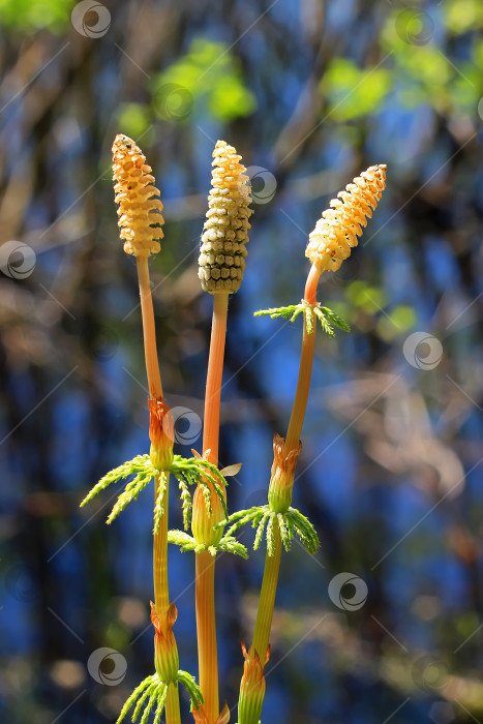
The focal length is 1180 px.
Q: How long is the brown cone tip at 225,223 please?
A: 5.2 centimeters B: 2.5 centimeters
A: B
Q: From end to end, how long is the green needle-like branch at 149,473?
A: 2.5 centimeters
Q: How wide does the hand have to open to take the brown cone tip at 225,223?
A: 0.8 centimeters
